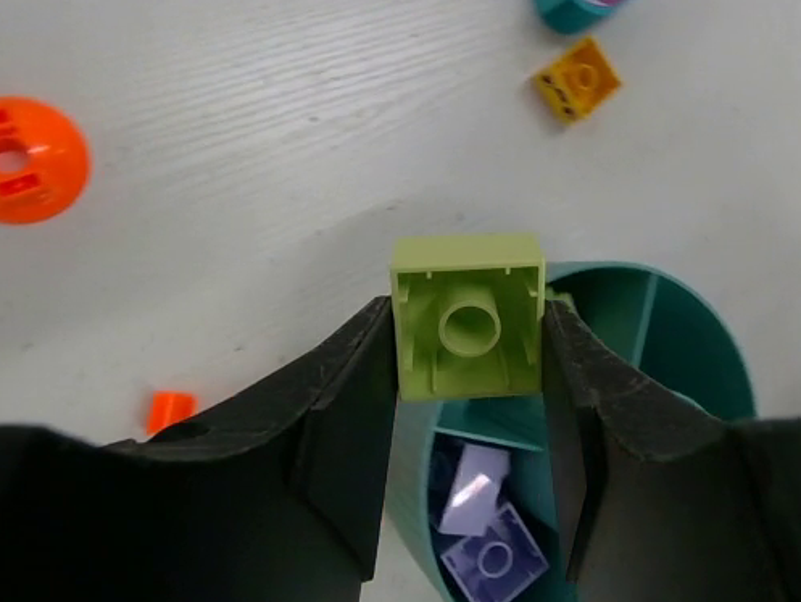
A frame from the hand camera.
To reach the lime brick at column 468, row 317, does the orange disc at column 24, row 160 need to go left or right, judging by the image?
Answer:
right
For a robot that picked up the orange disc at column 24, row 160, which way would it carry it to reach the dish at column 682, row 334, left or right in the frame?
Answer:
right
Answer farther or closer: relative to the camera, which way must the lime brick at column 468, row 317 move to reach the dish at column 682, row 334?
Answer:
farther
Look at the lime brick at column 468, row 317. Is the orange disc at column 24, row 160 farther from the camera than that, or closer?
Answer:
farther
